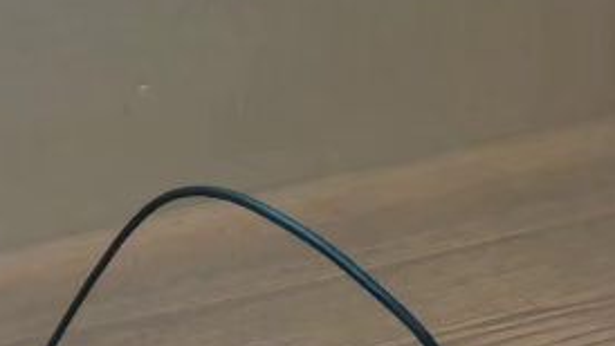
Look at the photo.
Q1. If I'm looking through this camera, how far away is point column 492, row 293?
[A] 82.0 cm
[B] 45.6 cm
A1. [B]

Q2. What's the camera's distance to point column 46, row 129?
[A] 59.4 cm
[B] 118.9 cm
[C] 29.7 cm
A2. [A]

Q3. How far off is point column 555, row 205 from whoever took this picture?
[A] 55.1 cm
[B] 83.5 cm
A3. [A]

Q4. camera to point column 515, row 223 distance pls
[A] 78.6 cm
[B] 53.4 cm
[C] 115.7 cm
[D] 170.2 cm
A4. [B]

Q5. the depth at point column 93, row 167?
[A] 33.5 cm
[B] 61.2 cm
[C] 10.0 cm
[D] 18.3 cm
A5. [B]

Q6. If you stretched a string from point column 46, row 129 straight to point column 515, row 223, how long would it be?
[A] 60.8 cm
[B] 23.5 cm
[C] 37.8 cm
A6. [C]

Q7. In this picture, how far from the camera is point column 84, row 115?
[A] 29.3 cm
[B] 59.7 cm
[C] 248.6 cm
[D] 121.9 cm
A7. [B]

